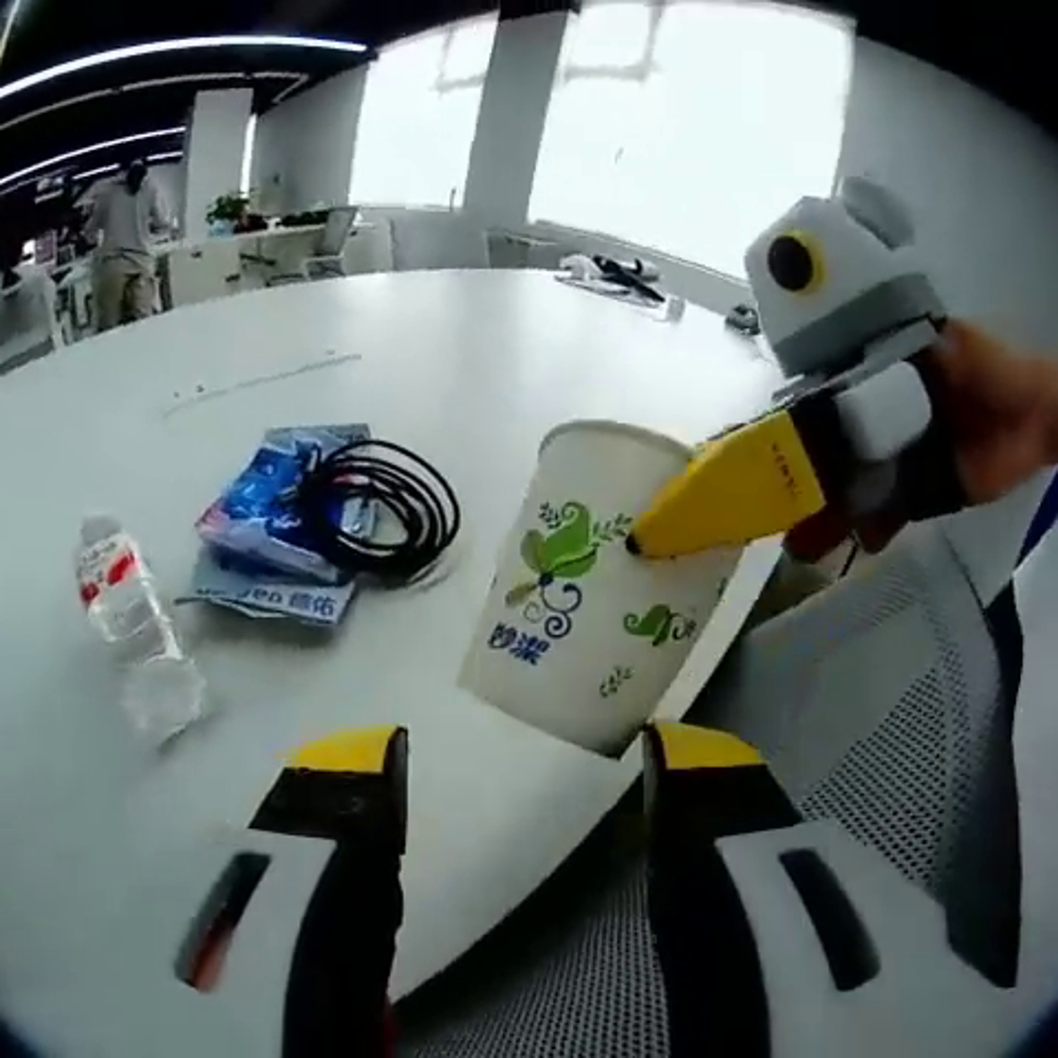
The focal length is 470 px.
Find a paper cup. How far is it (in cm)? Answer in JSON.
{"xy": [587, 627], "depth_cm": 10.6}
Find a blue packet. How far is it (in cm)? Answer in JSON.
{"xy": [250, 523], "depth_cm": 24.4}
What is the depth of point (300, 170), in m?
3.755
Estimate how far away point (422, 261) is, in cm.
157.5
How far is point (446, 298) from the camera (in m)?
0.932
